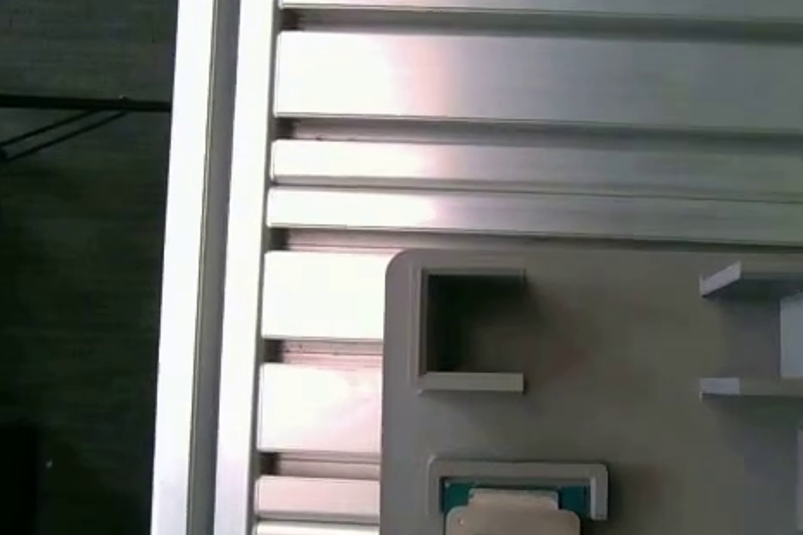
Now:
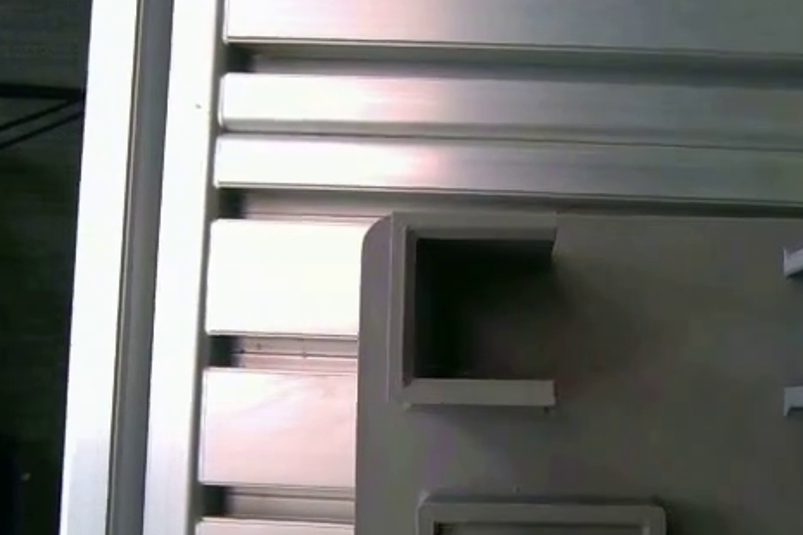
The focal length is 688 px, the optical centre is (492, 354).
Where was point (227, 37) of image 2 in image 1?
[277, 112]
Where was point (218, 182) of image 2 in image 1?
[270, 222]
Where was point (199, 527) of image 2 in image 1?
[258, 483]
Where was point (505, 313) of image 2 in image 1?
[490, 323]
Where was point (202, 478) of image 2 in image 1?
[260, 447]
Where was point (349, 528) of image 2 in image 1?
[375, 483]
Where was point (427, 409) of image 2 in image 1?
[434, 394]
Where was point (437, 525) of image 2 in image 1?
[442, 478]
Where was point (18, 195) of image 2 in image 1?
[39, 198]
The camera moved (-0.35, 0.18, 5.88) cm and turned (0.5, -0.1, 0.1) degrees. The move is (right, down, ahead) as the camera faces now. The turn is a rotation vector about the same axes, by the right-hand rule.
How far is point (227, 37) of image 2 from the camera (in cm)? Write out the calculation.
In image 1: (277, 112)
Lens distortion: small
Without the rotation = (277, 112) rotated by (-0.5, 0.1, -0.1) degrees = (279, 119)
Parallax in y = 119 − 37 = 82 px
Pixels from centre = 119 − 354 = -235 px
Depth = (focal length × move down − pixels from centre × move ahead) / parallax = (688 × 0.18 − (-235) × 5.88) / 82 = (123.84 − (-1381.8)) / 82 = 1505.64 / 82 = 18.4 cm
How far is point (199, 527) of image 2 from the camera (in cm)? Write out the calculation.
In image 1: (258, 483)
Lens distortion: small
Without the rotation = (258, 483) rotated by (-0.5, 0.1, -0.1) degrees = (259, 490)
Parallax in x = 259 − 199 = 60 px
Pixels from centre = 259 − 492 = -233 px
Depth = (focal length × move right − pixels from centre × move ahead) / parallax = (688 × (-0.35) − (-233) × 5.88) / 60 = (-240.8 − (-1370.04)) / 60 = 1129.24 / 60 = 18.8 cm
